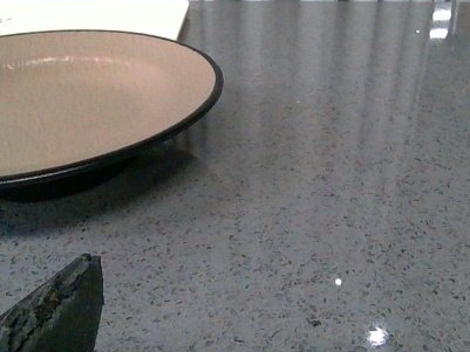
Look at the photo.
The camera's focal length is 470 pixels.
The beige plate at pixel (x=36, y=107), left of the hand or right of it? Answer: Left.
Tell me the along-axis distance from the gripper's tips to the beige plate at pixel (x=36, y=107). In millimeters, please. Answer: 223 mm.
